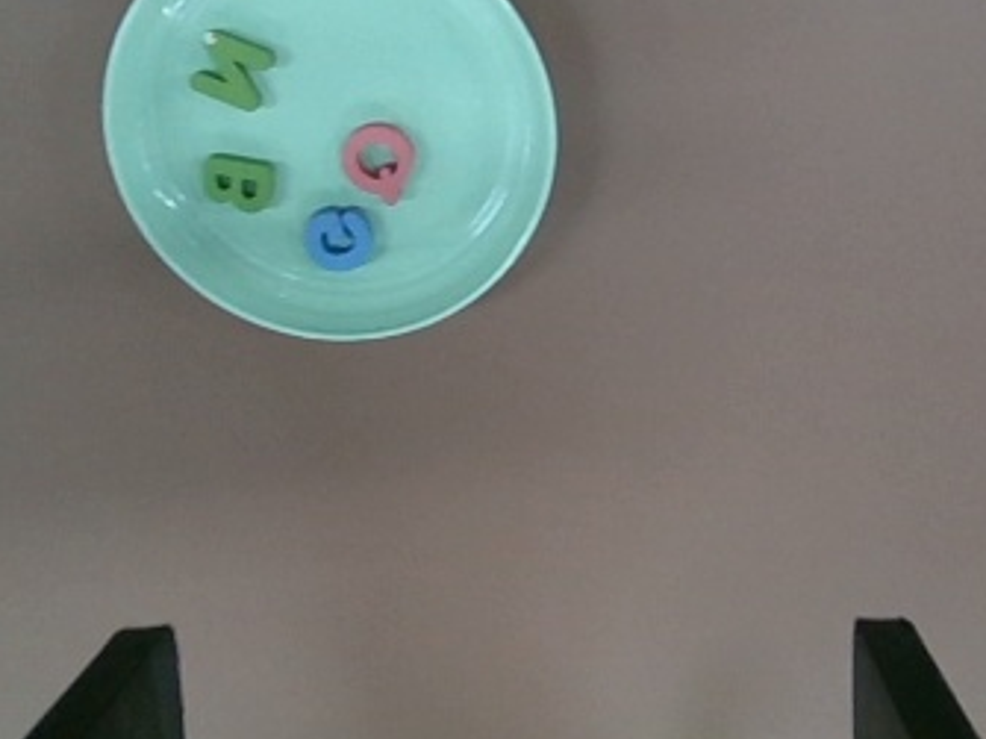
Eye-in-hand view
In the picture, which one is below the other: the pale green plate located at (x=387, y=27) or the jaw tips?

The jaw tips appear below the pale green plate located at (x=387, y=27) in the picture.

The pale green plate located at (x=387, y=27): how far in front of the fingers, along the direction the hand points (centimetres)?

36.0cm or so.

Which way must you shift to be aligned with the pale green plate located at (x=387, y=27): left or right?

Pretty sure it's left.

